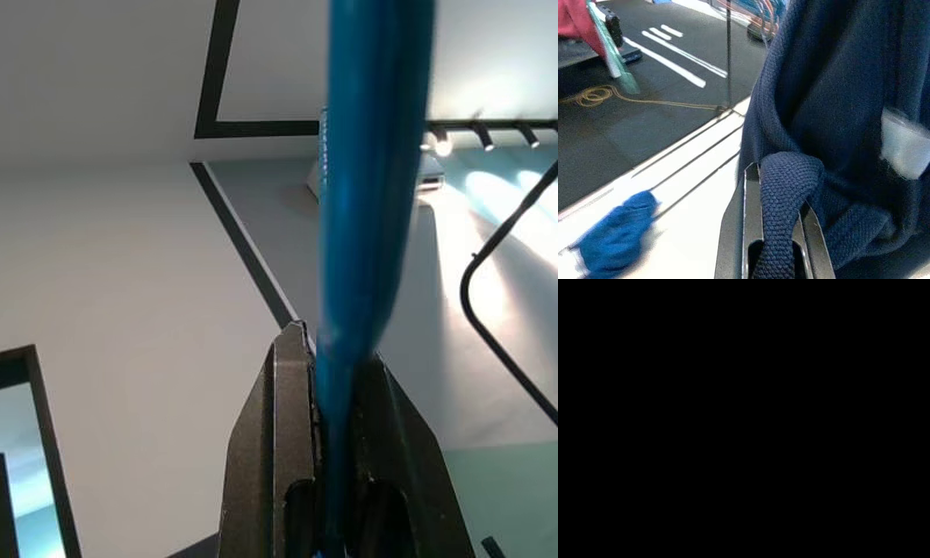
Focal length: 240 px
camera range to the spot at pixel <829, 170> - 0.097 m
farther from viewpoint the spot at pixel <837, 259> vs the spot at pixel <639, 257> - the spot at pixel <639, 257>
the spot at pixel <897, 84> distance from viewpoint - 0.080 m
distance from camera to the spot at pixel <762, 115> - 0.093 m
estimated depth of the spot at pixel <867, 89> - 0.083 m
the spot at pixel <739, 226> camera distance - 0.066 m
